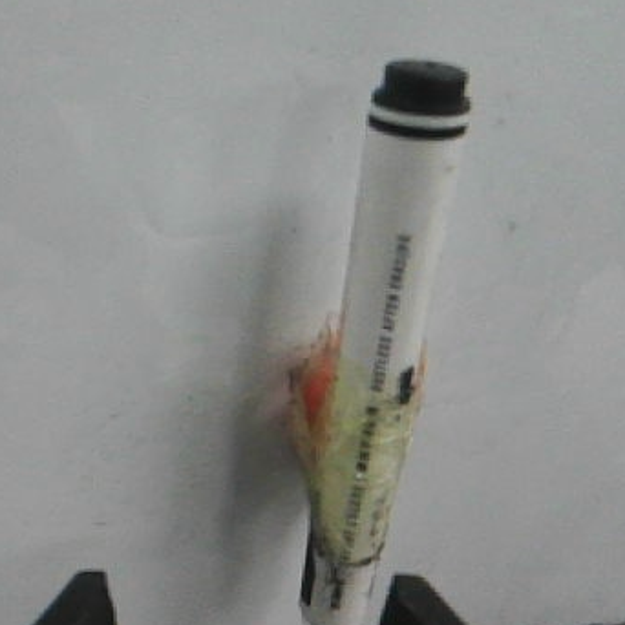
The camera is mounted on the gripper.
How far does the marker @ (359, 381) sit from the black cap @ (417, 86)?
1.8 inches
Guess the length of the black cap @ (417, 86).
0.5 inches
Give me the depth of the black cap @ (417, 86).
5.0 inches
